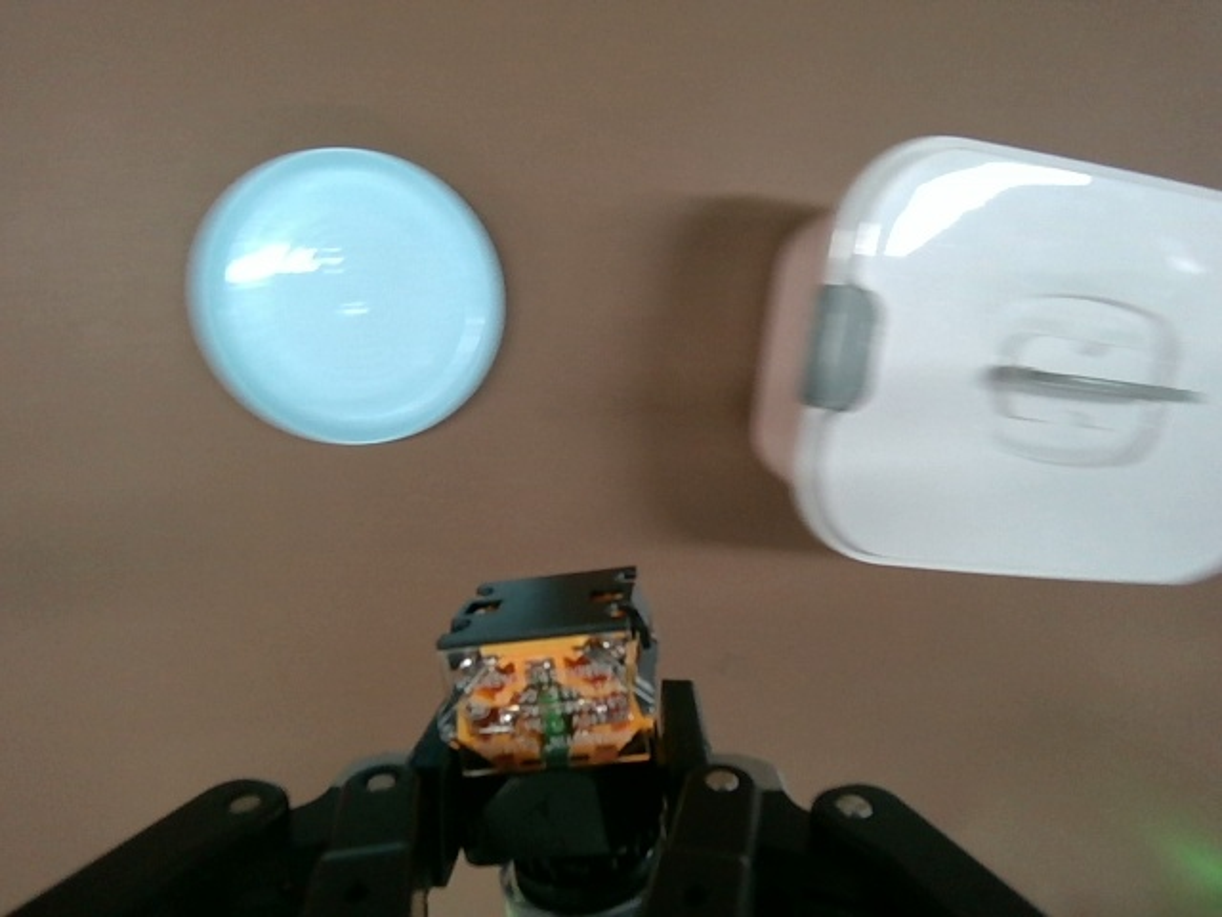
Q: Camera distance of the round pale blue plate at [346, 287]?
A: About 484 millimetres.
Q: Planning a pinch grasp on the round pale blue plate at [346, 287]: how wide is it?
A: About 198 millimetres.
